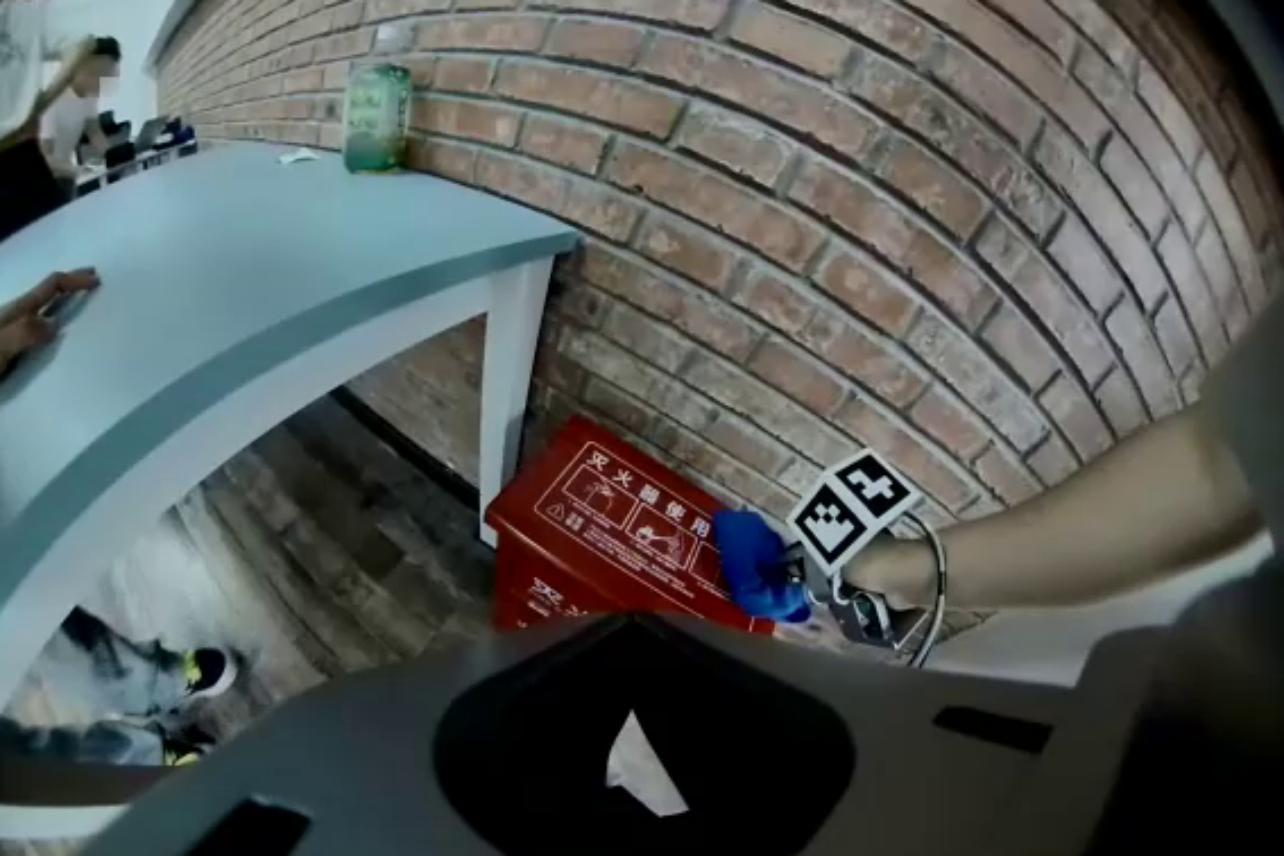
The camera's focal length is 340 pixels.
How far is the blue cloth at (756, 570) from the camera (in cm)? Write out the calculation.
Physical size ≈ 14.0 cm
Edge pixels: (730, 513), (780, 620)
Apparent size = √((780 - 730)² + (620 - 513)²) = 118 px
Distance from the camera = focal length · physical size / apparent size = 340 · 14.0 / 118 = 40.3 cm
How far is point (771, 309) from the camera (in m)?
0.337
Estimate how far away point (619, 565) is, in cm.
36.0
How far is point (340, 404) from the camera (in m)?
0.917
